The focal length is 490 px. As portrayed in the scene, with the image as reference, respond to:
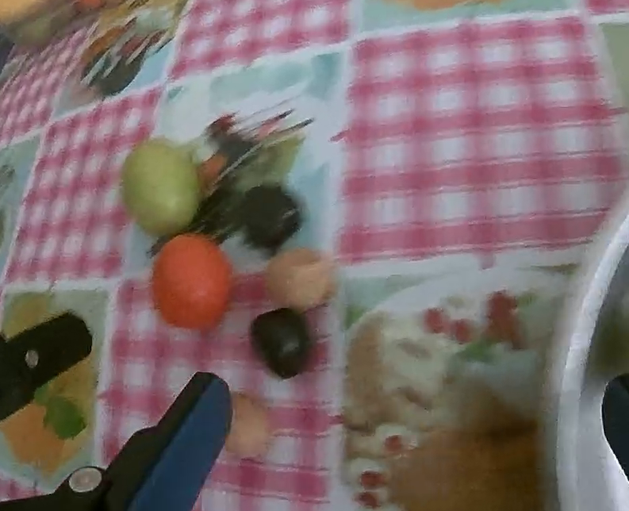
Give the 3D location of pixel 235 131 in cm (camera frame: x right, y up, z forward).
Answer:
(-4.2, 6.3, 24.4)

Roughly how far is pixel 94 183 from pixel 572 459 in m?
0.28

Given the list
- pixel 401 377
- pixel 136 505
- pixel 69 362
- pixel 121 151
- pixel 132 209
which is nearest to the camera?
pixel 136 505

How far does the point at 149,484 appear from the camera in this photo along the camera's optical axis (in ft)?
0.25

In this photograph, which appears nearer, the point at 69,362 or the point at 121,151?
the point at 69,362

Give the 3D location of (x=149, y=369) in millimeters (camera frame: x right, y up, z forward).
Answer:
(-79, -53, 217)

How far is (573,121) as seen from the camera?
0.18m

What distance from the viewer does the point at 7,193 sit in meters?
0.32

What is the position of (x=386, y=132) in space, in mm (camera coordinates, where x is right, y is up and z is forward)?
(31, 54, 208)

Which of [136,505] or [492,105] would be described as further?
[492,105]

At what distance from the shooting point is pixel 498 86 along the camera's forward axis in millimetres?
195

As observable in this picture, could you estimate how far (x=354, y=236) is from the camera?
198 mm

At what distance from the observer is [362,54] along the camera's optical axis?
229mm

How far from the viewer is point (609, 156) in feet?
0.55

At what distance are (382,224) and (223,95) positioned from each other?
0.13 meters

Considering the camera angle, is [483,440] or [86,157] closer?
[483,440]

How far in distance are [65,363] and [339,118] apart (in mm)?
157

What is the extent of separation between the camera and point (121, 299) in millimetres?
238

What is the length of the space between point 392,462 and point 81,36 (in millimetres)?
404

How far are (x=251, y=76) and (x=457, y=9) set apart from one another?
11.5cm

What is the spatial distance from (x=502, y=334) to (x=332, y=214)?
0.09 metres

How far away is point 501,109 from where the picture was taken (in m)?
0.19

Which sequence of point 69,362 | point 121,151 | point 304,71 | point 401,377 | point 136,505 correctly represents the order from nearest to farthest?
1. point 136,505
2. point 69,362
3. point 401,377
4. point 304,71
5. point 121,151
